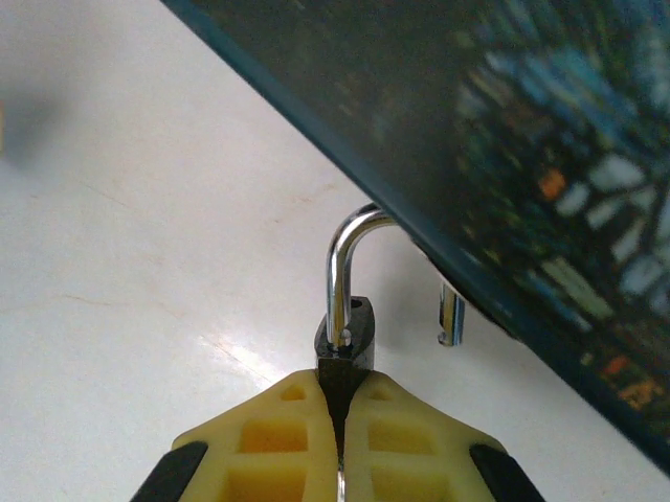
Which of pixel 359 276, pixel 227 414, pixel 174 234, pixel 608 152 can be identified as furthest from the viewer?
pixel 174 234

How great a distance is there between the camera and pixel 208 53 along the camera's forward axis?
5.64 inches

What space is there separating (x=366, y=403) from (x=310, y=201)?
0.07 meters

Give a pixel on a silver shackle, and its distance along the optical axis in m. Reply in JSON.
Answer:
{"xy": [337, 274], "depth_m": 0.080}

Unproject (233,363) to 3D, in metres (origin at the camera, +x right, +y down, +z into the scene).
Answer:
(-0.035, 0.041, 0.148)

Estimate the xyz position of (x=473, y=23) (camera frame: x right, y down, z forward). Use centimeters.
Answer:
(1.5, -2.4, 4.3)

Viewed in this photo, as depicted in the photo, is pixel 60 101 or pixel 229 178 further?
pixel 60 101

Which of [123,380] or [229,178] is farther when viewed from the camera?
[123,380]

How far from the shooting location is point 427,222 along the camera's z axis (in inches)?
1.88

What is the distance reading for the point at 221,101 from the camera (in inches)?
5.61

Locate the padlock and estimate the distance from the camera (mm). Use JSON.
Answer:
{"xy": [347, 334], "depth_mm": 85}

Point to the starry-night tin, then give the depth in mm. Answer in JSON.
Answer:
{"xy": [492, 137], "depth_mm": 44}

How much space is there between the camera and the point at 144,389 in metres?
0.16

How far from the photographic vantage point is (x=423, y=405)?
0.253 ft

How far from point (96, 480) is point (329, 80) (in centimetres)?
20.0

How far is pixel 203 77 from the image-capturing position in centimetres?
14.4

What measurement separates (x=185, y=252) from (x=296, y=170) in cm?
5.3

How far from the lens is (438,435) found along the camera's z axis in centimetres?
6.7

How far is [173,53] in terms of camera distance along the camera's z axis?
148mm

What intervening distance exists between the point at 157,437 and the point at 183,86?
0.14m
